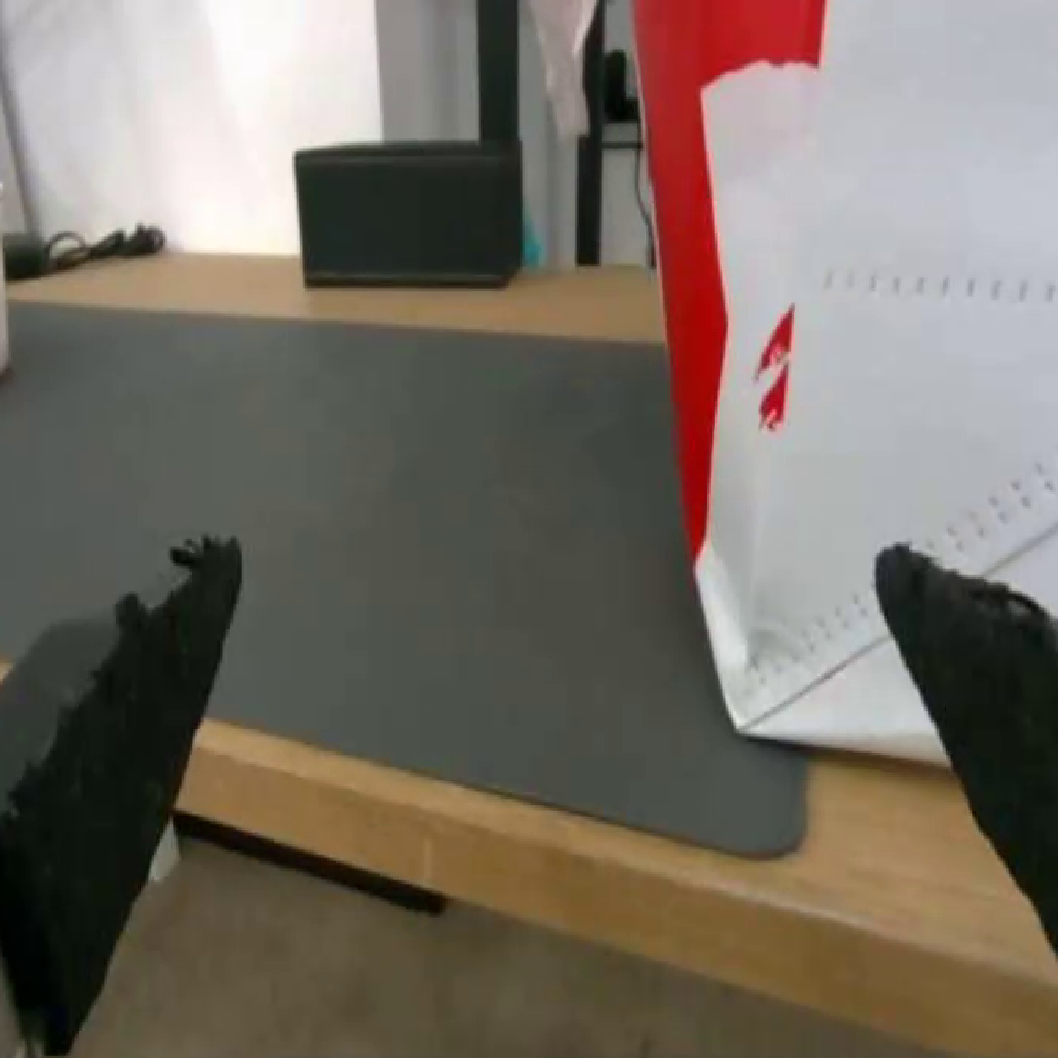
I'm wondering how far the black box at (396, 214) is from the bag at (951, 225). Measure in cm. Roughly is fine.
61 cm
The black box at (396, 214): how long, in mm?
214 mm
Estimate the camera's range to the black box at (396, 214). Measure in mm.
728 mm
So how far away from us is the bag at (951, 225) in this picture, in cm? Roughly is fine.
18 cm
